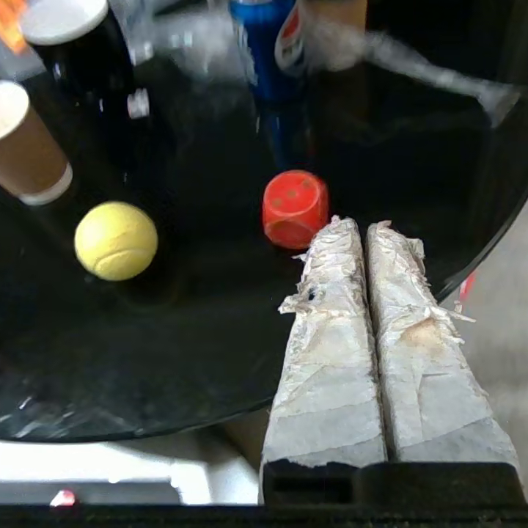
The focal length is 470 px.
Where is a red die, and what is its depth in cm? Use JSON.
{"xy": [293, 208], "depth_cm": 37.9}
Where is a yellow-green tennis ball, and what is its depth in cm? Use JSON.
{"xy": [116, 240], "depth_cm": 37.7}
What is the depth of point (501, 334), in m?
0.801
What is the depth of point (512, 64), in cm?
50.1
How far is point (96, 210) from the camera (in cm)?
38.3
